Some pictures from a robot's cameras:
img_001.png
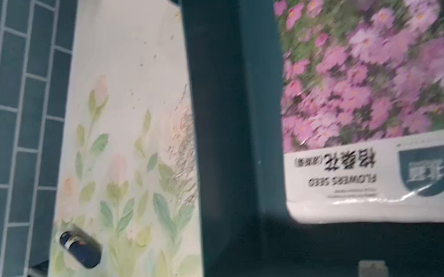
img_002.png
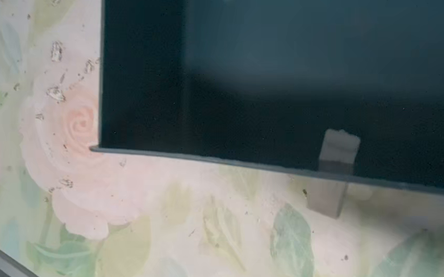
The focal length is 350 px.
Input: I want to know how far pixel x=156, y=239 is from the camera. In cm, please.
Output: It's roughly 21.1 centimetres from the lens.
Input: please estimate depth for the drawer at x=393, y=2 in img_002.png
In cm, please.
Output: 15.0 centimetres, roughly.
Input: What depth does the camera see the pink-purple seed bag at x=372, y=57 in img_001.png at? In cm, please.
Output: Around 18.6 centimetres.
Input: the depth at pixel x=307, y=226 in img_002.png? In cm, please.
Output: I'd estimate 17.1 centimetres.
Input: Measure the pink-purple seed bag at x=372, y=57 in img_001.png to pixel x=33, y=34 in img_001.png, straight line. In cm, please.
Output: Best guess: 67.6 centimetres.
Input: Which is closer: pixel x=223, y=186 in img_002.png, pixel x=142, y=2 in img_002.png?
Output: I'd say pixel x=142, y=2 in img_002.png.
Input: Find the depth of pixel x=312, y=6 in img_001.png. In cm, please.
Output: About 21.0 centimetres.
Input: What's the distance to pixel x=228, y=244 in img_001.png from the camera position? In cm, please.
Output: Around 22.8 centimetres.
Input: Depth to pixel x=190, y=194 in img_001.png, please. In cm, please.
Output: Approximately 40.2 centimetres.
